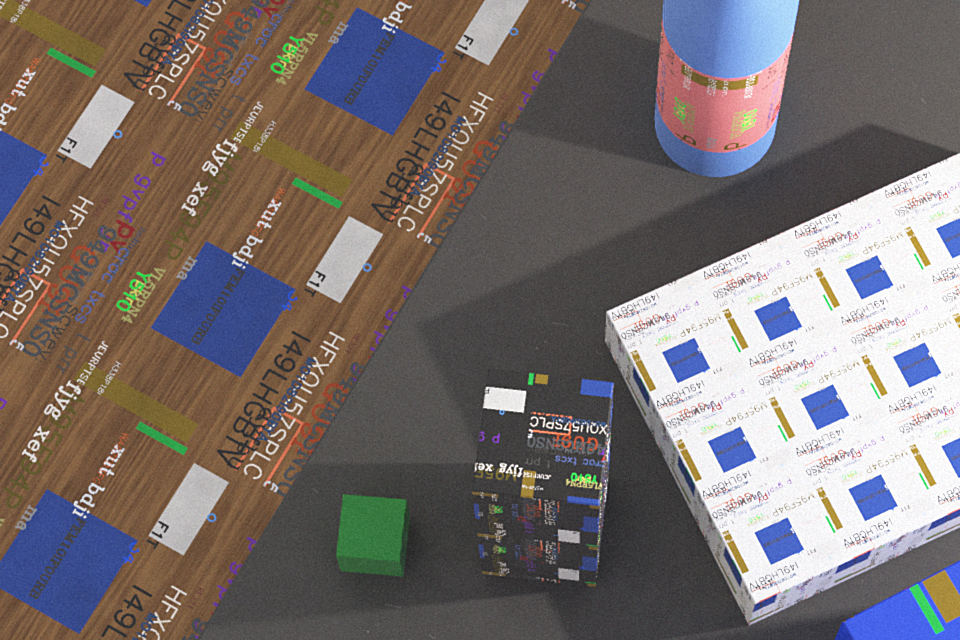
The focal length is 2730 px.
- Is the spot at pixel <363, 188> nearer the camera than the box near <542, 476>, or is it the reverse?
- the box near <542, 476>
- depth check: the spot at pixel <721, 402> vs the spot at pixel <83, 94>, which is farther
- the spot at pixel <83, 94>
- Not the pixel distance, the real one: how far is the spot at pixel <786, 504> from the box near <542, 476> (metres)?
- 0.19 meters
